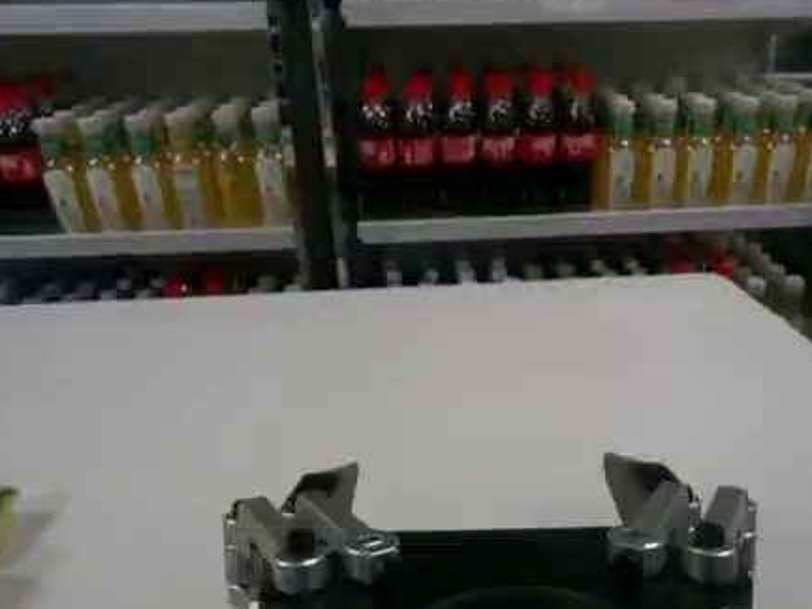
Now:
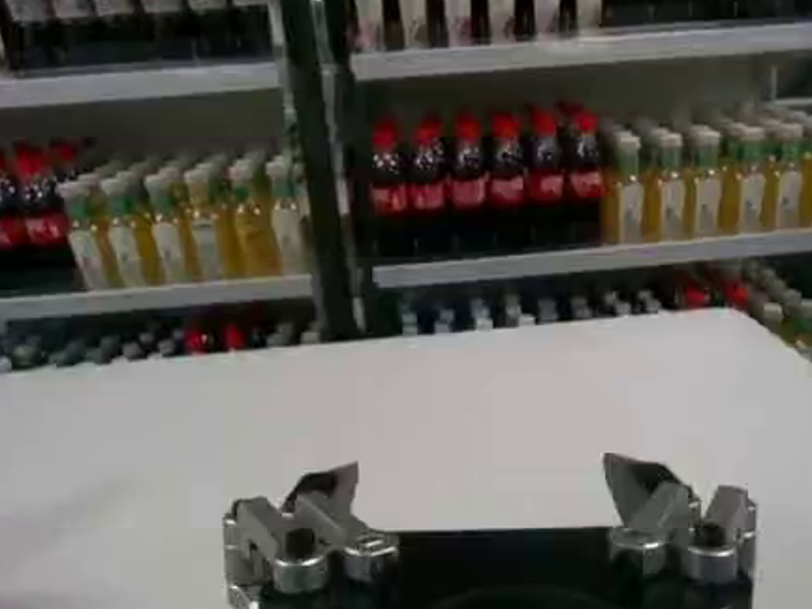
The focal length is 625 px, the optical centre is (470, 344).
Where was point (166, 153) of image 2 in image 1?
[147, 93]
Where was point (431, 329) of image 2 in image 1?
[416, 287]
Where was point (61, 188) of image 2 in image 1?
[35, 124]
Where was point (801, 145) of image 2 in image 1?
[796, 118]
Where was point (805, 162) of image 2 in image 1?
[798, 136]
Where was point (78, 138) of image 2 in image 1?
[54, 73]
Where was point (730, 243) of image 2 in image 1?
[718, 214]
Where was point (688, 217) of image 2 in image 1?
[679, 185]
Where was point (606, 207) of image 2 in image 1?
[597, 172]
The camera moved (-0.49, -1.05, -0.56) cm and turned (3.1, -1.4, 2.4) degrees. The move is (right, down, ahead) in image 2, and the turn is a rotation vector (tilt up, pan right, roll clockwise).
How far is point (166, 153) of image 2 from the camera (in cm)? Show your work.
Same point in image 1: (147, 93)
Lens distortion: small
Corrected for the turn = (147, 93) rotated by (-3.1, 1.4, -2.4) degrees = (163, 147)
Parallax in y = 147 − 153 = -6 px, too small to triangulate
Depth by eye ≈ 132.3 cm
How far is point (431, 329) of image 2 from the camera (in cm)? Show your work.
Same point in image 1: (416, 287)
Lens distortion: small
Corrected for the turn = (416, 287) rotated by (-3.1, 1.4, -2.4) degrees = (430, 323)
Parallax in y = 323 − 329 = -6 px, too small to triangulate
Depth by eye ≈ 128.8 cm
